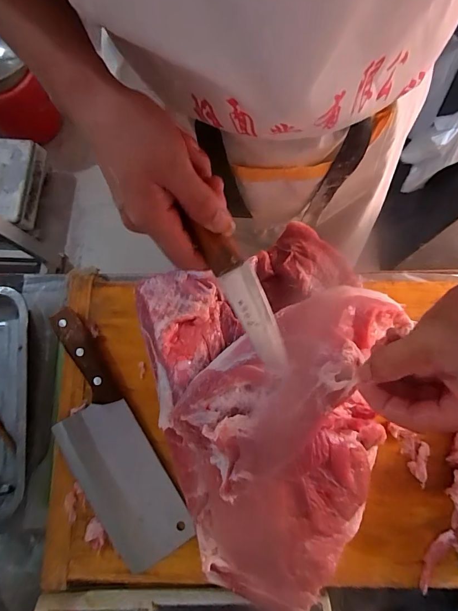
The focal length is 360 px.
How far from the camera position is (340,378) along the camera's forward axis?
313 millimetres

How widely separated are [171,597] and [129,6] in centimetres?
53.8

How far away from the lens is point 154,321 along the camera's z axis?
0.398 metres

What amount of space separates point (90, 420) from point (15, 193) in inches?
49.54

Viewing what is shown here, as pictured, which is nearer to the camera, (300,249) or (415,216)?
(300,249)

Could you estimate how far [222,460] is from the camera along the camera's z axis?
1.116 ft

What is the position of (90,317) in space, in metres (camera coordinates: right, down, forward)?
(-0.178, 0.016, 0.461)

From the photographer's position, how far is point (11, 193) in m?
1.353

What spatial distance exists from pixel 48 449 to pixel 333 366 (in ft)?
1.265

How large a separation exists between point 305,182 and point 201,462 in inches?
12.92

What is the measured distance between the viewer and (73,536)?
41.1 centimetres

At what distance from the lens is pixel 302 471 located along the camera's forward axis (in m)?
0.355

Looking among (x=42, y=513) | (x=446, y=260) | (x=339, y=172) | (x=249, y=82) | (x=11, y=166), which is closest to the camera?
(x=249, y=82)

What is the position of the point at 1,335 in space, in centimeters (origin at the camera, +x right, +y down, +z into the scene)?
(-32.5, 4.2, 51.2)

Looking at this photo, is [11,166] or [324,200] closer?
[324,200]

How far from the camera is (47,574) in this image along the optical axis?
40.5 cm

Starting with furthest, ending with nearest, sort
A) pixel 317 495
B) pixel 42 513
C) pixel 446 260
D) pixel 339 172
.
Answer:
pixel 446 260 > pixel 42 513 > pixel 339 172 > pixel 317 495

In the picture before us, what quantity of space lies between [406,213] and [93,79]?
0.996 metres

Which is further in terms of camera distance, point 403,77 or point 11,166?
point 11,166

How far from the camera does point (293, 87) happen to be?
0.661ft

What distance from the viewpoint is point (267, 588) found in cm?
35.8

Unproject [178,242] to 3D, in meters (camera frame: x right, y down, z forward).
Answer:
(-0.038, -0.047, 0.269)

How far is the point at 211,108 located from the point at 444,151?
75.0 centimetres
